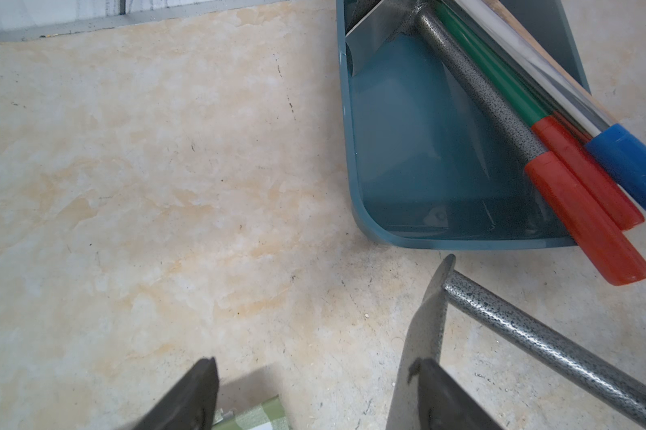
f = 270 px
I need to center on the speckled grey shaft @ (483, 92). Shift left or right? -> It's right for the speckled grey shaft @ (483, 92).
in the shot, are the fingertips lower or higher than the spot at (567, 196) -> The fingertips are lower in the shot.
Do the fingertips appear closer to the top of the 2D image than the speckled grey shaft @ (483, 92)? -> No.
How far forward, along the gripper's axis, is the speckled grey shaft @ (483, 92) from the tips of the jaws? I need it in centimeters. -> Close to 22.1 cm.
